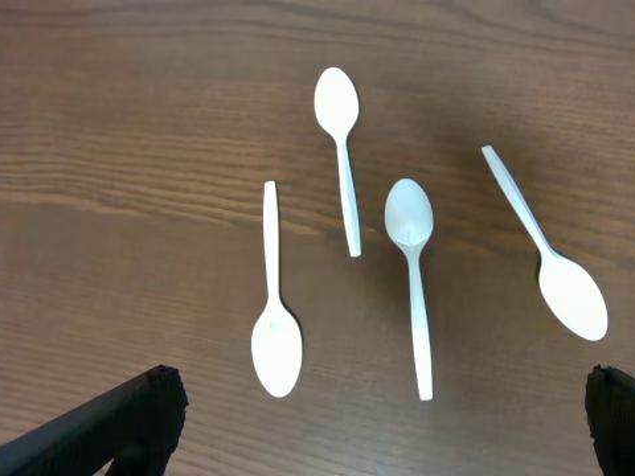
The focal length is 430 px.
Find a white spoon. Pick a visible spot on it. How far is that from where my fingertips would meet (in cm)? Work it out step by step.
Where the fingertips would meet: at (375, 390), depth: about 9.5 cm
White spoon: at (275, 337), depth: about 31.7 cm
Forward = object depth - fingertip depth = 31.7 - 9.5 = 22.2 cm
Right of the fingertips: about -7.6 cm
Down from the fingertips: about 4.0 cm
Straight-line distance = sqrt(forward^2 + right^2 + down^2) = sqrt(22.2^2 + (-7.6)^2 + 4.0^2) = 23.8 cm
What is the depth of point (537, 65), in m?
0.375
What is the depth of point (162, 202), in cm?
36.6
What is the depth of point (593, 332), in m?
0.286
